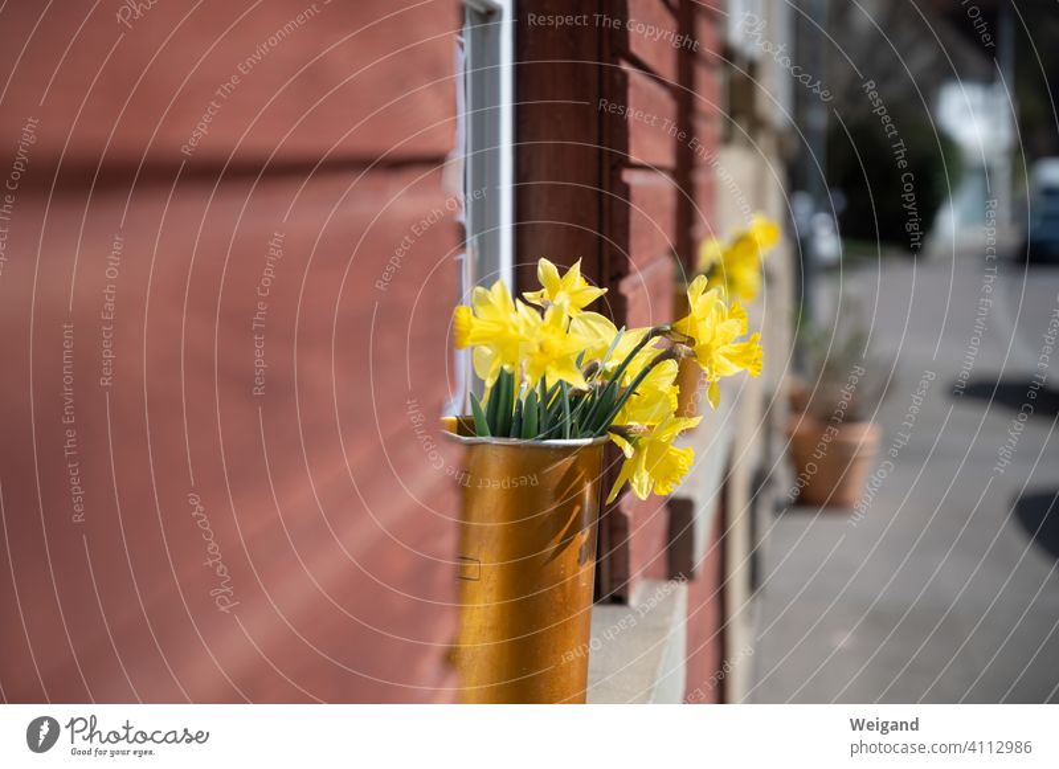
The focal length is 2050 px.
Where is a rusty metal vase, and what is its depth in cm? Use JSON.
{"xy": [527, 568], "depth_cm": 164.9}
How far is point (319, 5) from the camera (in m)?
1.635
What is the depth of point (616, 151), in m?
2.160
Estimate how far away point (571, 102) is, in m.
2.124
